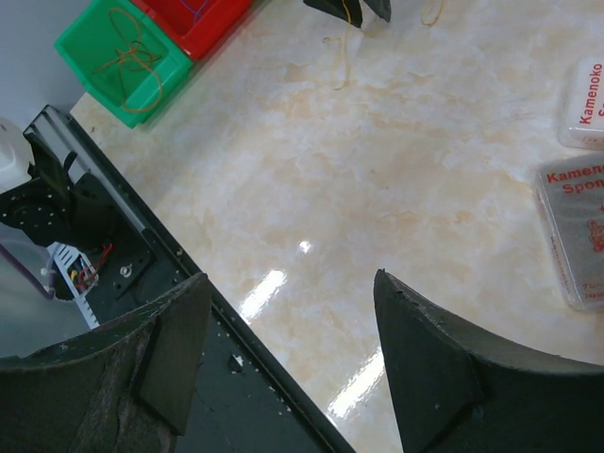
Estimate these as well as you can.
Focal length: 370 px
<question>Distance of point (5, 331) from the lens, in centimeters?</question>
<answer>48.6 centimetres.</answer>
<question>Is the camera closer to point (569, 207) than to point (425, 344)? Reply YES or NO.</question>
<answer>NO.</answer>
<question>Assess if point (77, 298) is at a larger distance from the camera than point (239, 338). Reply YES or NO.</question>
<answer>YES.</answer>
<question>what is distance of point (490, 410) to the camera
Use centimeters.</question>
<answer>6.1 centimetres.</answer>
